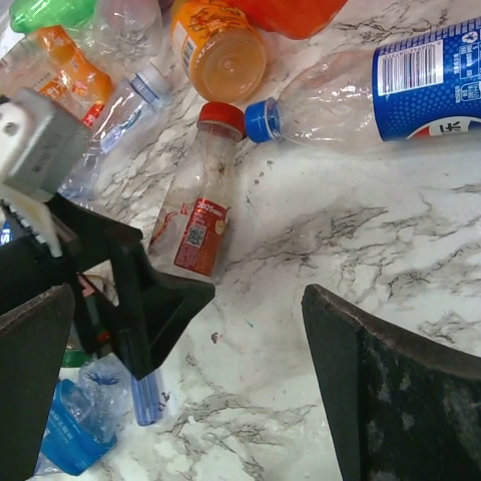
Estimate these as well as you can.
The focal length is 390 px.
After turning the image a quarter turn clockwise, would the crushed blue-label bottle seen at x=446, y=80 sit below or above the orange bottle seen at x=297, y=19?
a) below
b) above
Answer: a
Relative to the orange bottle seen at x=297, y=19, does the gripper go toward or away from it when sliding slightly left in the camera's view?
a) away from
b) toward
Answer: a
